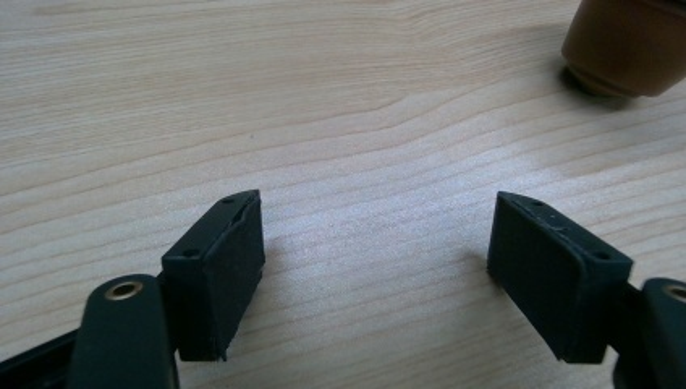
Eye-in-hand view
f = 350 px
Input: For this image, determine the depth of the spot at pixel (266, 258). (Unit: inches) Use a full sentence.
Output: The distance from the camera to the spot at pixel (266, 258) is 4.3in.
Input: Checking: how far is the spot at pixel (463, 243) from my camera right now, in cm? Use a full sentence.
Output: The range from the camera to the spot at pixel (463, 243) is 11.2cm.
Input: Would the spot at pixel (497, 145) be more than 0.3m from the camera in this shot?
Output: no
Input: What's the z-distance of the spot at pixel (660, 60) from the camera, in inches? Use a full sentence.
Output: The range from the camera to the spot at pixel (660, 60) is 4.5in.
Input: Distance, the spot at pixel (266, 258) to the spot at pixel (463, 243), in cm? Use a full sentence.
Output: A straight line from the spot at pixel (266, 258) to the spot at pixel (463, 243) would be 6.3cm long.
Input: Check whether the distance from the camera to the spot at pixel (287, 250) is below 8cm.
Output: no
